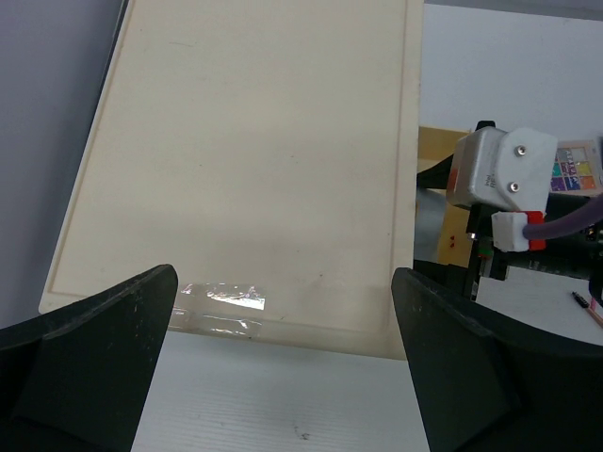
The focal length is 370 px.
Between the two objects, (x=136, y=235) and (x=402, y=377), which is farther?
(x=402, y=377)

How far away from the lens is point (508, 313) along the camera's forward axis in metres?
0.402

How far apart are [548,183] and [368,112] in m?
0.102

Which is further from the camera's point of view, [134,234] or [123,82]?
[123,82]

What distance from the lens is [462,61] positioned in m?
0.484

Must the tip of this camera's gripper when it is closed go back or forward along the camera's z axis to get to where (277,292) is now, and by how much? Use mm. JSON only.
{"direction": "forward", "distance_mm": 22}

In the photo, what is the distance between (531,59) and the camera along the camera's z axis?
19.17 inches

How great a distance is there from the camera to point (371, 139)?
0.631 ft

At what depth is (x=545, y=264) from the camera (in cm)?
24.1

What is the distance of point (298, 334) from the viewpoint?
0.166 m

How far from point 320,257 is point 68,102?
44.7cm

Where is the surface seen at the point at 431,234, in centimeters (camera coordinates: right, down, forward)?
(15.4, 0.3, 42.3)

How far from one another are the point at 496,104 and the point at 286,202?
0.414 meters

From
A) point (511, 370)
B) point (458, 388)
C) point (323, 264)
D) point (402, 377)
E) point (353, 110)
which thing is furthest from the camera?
point (402, 377)

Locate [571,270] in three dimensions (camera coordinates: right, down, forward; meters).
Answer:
(0.177, 0.025, 0.236)

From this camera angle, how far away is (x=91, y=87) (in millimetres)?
494

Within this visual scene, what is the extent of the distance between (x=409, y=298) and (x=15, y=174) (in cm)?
43.8

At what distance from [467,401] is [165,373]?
364mm

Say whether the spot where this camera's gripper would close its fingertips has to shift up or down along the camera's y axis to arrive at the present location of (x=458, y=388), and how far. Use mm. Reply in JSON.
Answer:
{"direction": "down", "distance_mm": 22}

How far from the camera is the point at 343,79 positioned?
0.202m

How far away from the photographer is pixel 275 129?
19.4 cm

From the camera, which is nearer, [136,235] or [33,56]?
[136,235]

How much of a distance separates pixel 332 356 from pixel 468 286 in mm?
195

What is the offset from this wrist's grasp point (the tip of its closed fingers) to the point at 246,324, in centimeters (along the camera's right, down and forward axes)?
(-1.8, 2.5, 1.8)

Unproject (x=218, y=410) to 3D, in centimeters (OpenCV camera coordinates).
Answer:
(-8.2, 18.2, 37.4)

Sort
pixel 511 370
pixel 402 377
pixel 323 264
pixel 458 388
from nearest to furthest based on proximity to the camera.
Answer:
pixel 511 370, pixel 458 388, pixel 323 264, pixel 402 377

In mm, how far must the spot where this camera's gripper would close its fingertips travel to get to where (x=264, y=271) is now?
27
